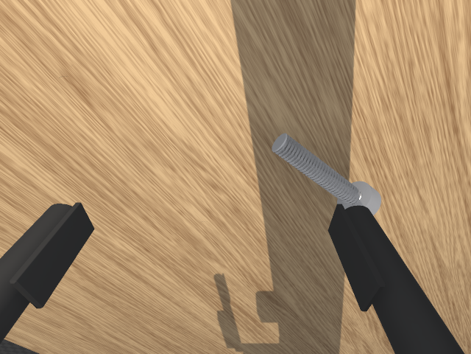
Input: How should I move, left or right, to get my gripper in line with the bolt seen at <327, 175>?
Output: Right for the bolt seen at <327, 175>.
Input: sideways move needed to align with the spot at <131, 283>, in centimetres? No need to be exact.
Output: 14 centimetres to the left to line up with the spot at <131, 283>.
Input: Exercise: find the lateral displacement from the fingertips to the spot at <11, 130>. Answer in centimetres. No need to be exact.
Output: It's 20 centimetres to the left.
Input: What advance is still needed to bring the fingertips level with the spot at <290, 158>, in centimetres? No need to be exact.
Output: Approx. 11 centimetres.
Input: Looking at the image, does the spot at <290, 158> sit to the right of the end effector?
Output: Yes
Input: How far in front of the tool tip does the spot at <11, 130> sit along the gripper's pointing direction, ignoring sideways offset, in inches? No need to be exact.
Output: 5 inches more.
